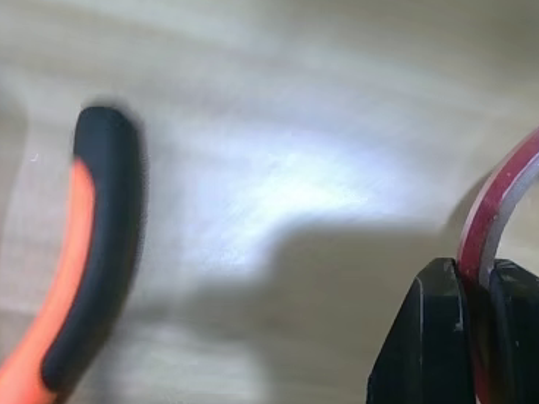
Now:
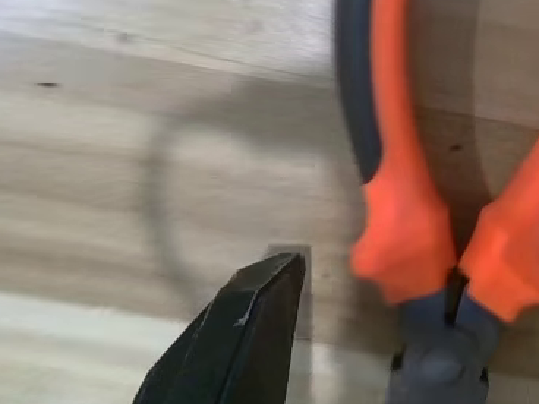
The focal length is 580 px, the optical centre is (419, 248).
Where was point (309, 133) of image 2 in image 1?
out of view
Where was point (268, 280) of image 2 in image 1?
on the gripper
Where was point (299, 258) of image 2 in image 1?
out of view
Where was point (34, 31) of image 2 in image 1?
out of view
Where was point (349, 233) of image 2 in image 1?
out of view
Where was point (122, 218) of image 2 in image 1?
out of view
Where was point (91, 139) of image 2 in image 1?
out of view
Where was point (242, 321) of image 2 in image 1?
on the gripper
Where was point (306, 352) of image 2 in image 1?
out of view
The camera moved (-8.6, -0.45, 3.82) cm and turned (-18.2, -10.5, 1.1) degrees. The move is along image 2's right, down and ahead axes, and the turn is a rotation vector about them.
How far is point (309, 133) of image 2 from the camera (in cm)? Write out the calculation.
In image 1: out of view, so can't triangulate
Estimated depth ≈ 12.0 cm
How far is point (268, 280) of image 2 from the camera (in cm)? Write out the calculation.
In image 1: it moves with the camera, so can't triangulate
Estimated depth ≈ 10.5 cm
